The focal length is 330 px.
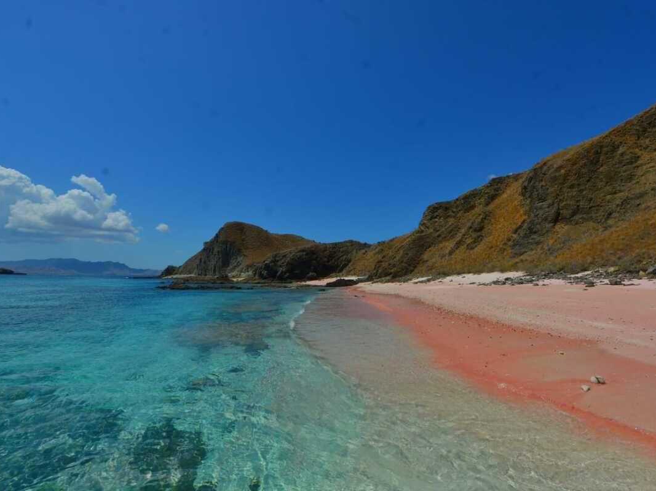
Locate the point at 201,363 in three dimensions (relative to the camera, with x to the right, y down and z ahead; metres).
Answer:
(-3.88, 3.65, 10.27)

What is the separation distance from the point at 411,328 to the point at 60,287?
7685 cm

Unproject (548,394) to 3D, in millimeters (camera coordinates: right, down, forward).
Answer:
(4262, 2893, 6276)

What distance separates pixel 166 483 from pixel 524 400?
6.16 m

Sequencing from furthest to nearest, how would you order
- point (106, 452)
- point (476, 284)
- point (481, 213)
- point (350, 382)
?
point (481, 213) > point (476, 284) > point (350, 382) > point (106, 452)

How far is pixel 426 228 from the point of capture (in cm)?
6439

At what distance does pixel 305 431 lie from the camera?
573 cm

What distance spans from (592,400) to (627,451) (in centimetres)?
161

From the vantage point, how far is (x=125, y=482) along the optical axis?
4442 millimetres

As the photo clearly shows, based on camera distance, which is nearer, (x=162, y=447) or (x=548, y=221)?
(x=162, y=447)

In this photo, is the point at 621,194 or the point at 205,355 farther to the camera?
the point at 621,194

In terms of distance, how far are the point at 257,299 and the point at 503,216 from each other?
36943 millimetres

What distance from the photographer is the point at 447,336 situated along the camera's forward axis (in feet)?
39.3

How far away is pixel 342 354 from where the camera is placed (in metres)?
10.6

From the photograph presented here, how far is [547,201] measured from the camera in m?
39.7

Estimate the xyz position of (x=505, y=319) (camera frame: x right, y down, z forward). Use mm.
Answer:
(7233, 3034, 13311)

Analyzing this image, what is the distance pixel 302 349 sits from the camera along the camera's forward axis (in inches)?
459

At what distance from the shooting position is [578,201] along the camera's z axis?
36.2m

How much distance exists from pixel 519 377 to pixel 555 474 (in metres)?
3.59

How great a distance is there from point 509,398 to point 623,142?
1786 inches

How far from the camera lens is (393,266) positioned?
206ft

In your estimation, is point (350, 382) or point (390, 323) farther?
point (390, 323)

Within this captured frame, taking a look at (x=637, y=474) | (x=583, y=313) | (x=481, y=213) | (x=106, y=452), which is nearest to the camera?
(x=637, y=474)
